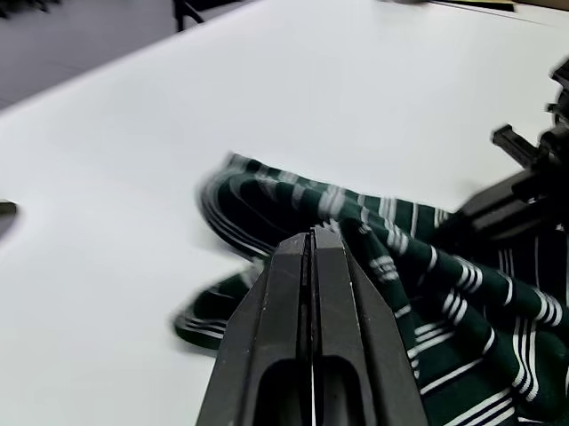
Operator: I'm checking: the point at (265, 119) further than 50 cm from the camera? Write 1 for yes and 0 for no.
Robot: 0
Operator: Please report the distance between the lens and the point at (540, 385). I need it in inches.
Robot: Around 5.7 in.
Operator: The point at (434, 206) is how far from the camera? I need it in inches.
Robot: Around 8.4 in.
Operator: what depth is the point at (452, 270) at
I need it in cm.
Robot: Around 16.2 cm.
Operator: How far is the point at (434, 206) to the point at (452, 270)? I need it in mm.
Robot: Around 69 mm.
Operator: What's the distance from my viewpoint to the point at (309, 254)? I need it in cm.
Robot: Around 8.0 cm.
